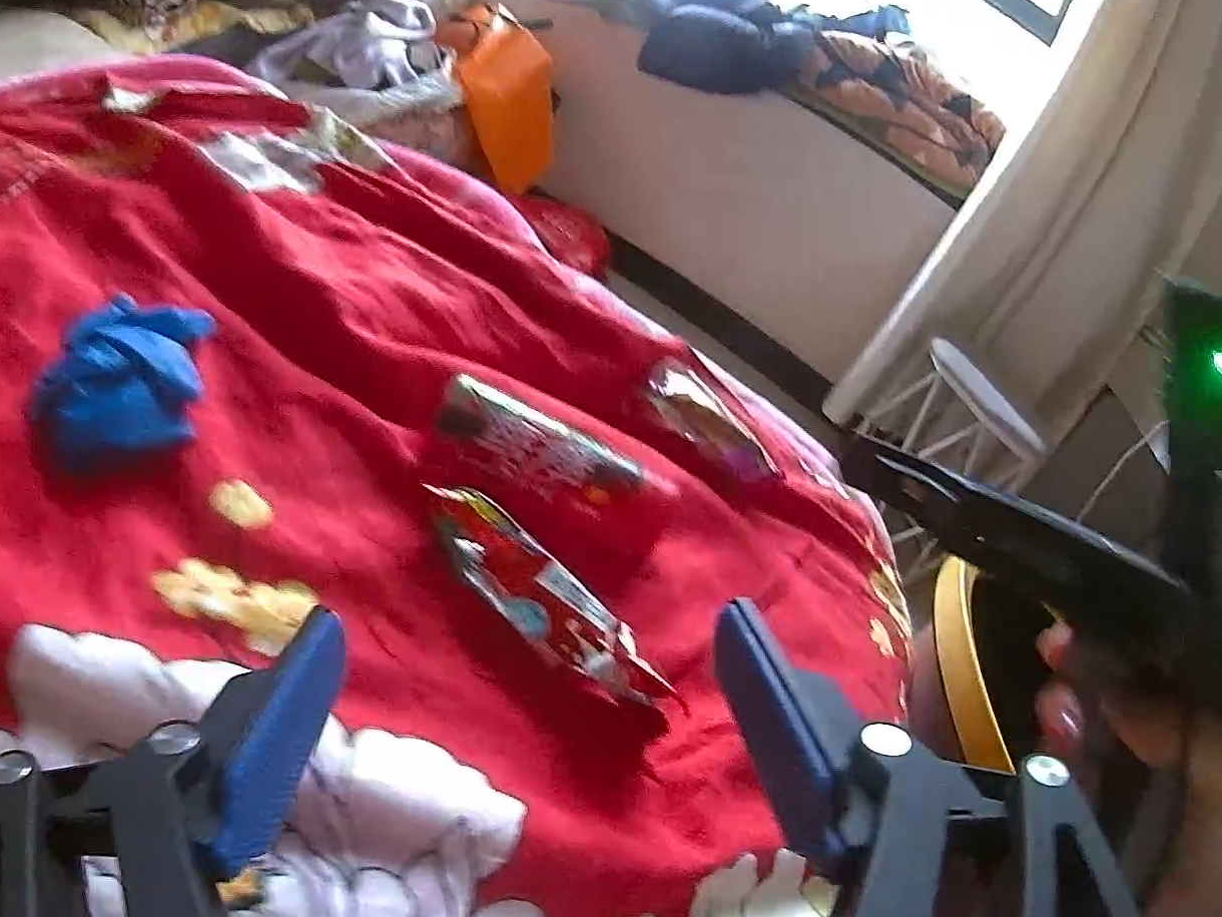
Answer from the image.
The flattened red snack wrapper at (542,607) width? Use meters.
0.024m

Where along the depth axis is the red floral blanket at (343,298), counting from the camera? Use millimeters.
237mm

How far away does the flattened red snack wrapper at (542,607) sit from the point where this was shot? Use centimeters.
17.8cm

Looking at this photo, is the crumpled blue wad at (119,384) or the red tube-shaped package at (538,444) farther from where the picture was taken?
The red tube-shaped package

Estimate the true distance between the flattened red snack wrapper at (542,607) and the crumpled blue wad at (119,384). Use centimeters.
14.7cm

